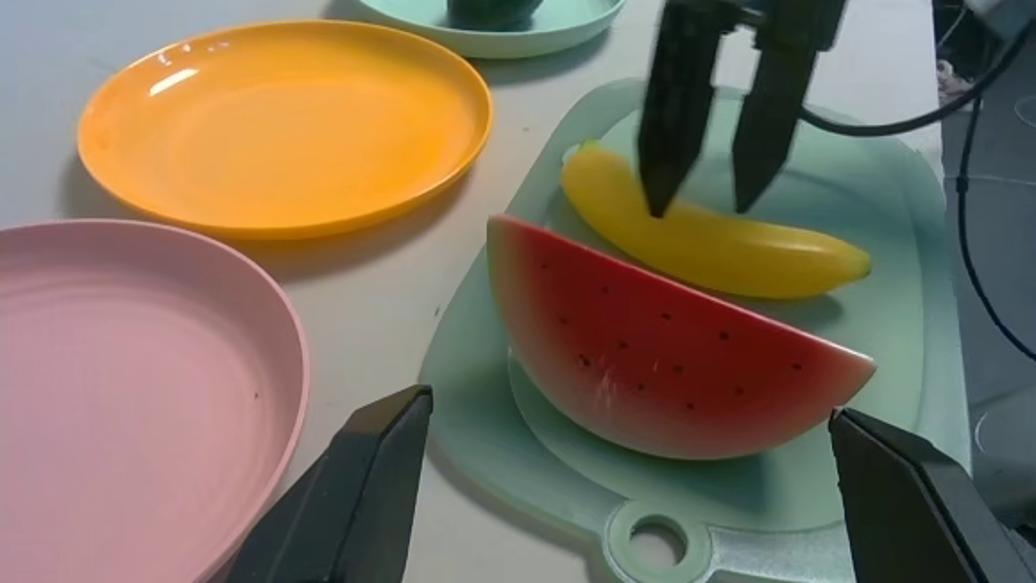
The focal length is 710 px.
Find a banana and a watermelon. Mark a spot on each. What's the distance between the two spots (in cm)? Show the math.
Banana: at (716, 240), depth ≈ 27.5 cm
Watermelon: at (661, 347), depth ≈ 20.8 cm
Offset across the image ≈ 5.4 cm
Depth offset = 27.5 - 20.8 = 6.7 cm
Straight-line distance = √(offset across the image² + depth offset²) = √(5.4² + 6.7²) = 8.6 cm
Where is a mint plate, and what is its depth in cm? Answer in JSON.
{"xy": [584, 2], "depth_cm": 47.0}
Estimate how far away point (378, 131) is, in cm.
35.4
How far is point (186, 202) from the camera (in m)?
0.307
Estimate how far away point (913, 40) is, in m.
0.469
